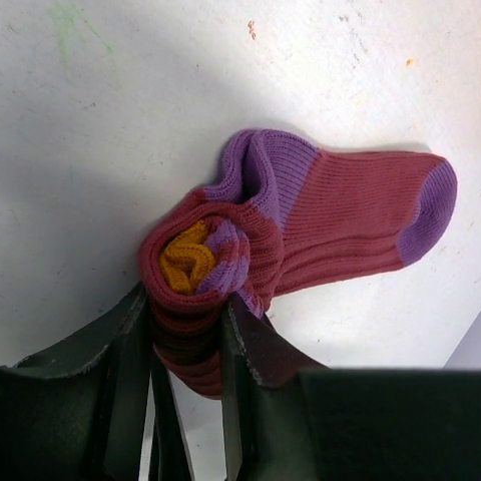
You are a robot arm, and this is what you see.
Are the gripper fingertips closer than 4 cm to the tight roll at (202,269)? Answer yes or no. yes
